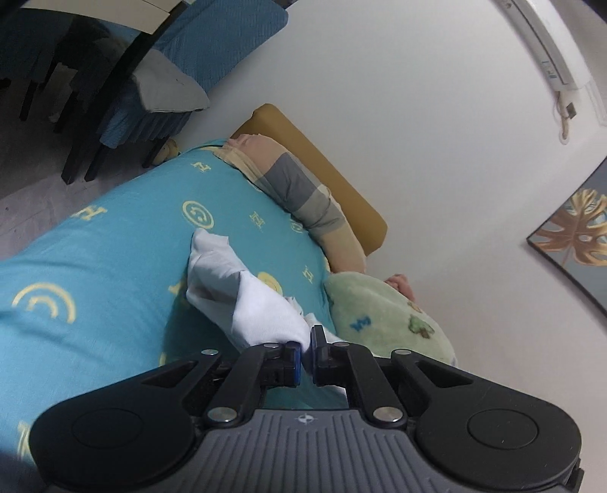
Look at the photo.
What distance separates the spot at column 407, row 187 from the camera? 128.6 cm
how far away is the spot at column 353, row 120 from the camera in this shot 115.7 cm
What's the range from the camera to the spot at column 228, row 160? 76.7 cm
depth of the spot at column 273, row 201 88.1 cm
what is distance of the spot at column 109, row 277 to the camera 28.6 cm
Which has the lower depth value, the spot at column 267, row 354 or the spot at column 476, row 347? The spot at column 267, row 354
